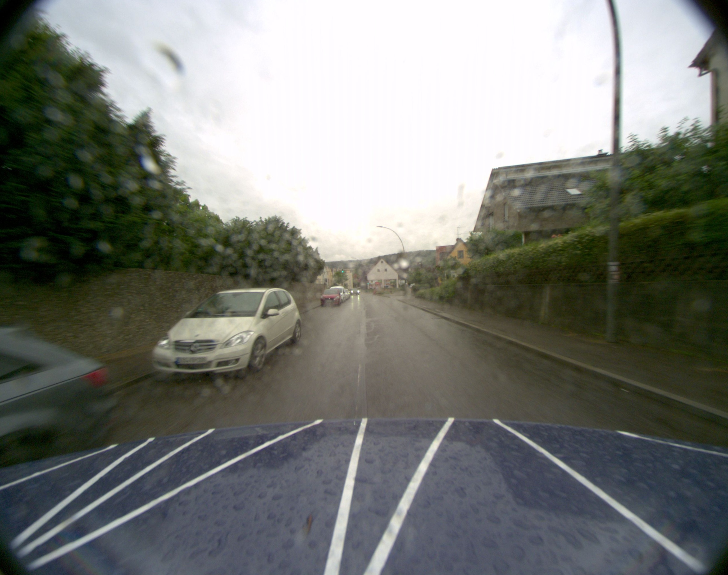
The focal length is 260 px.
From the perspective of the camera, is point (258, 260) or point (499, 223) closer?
point (258, 260)

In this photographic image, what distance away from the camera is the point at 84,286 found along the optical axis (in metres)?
5.86

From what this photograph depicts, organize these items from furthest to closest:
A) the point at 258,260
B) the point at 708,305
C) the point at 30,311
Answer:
the point at 258,260
the point at 30,311
the point at 708,305

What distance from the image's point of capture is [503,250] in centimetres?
1465

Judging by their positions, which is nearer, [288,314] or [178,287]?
[288,314]

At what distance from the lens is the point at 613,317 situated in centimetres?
551

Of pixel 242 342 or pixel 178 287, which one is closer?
pixel 242 342

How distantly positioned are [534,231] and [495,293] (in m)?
10.1

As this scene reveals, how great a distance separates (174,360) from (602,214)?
11828mm

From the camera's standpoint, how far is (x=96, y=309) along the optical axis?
6.04 m

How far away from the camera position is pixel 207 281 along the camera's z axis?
1044cm

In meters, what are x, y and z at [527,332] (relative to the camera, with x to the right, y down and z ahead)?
(5.20, 1.35, 8.21)

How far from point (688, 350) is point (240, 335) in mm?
7971

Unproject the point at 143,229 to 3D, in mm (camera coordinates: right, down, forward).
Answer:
(-4562, -1247, 5246)

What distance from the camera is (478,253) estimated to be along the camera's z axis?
14.6 meters

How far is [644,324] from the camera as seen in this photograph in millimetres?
5232

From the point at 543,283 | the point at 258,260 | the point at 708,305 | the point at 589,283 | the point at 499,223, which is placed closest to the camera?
the point at 708,305

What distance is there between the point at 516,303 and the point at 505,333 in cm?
209

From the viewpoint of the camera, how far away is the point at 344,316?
14.4m

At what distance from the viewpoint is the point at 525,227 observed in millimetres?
18158

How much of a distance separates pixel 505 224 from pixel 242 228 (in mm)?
19013

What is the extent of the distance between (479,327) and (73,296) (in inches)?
451

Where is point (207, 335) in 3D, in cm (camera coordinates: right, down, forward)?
(-279, 80, 453)
